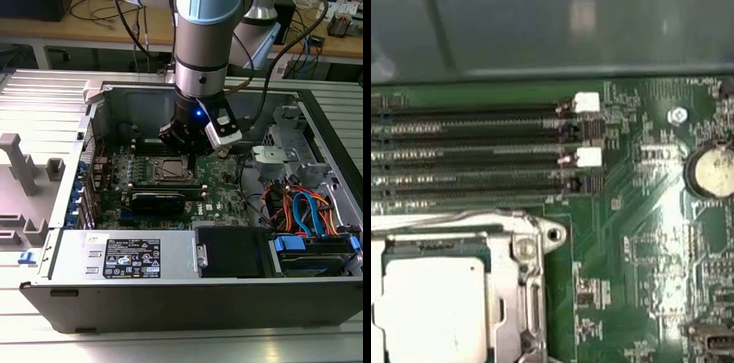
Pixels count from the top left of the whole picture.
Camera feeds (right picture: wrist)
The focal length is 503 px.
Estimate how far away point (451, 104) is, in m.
0.20
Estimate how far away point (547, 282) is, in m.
0.20
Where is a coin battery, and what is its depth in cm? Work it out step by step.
Position in the image: (714, 170)
Edge pixels: (715, 144), (715, 199)
Apparent span = 199 - 144 = 55 px
Actual span ≈ 2.2 cm
Distance = focal length · actual span / apparent span = 503 · 2.2 / 55 = 20.1 cm
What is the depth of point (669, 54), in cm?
18.4
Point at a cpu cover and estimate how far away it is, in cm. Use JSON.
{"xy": [530, 293], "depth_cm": 19.4}
